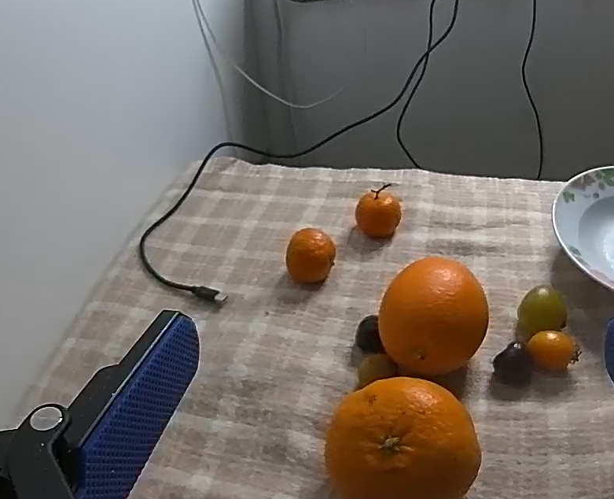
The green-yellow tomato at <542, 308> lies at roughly 11.2 inches from the camera.
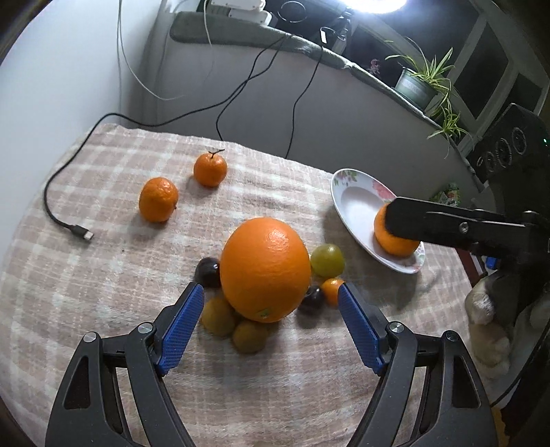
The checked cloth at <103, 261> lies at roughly 5.1 inches from the camera.
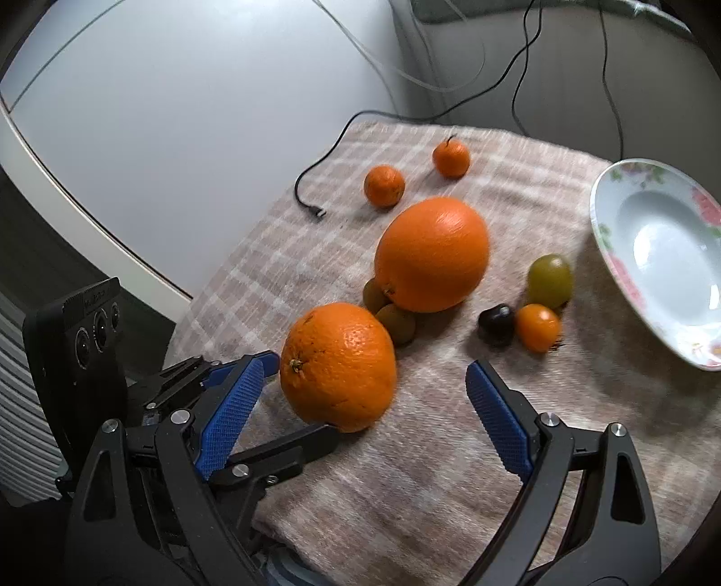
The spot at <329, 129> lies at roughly 15.3 inches from the camera.
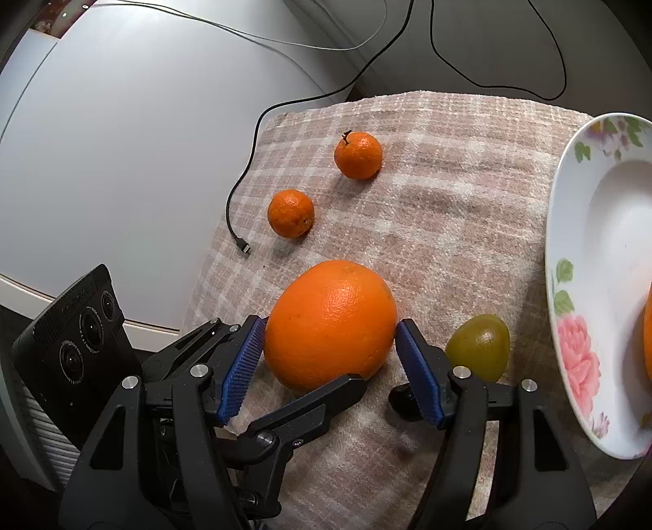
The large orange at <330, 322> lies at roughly 4.1 inches from the camera.
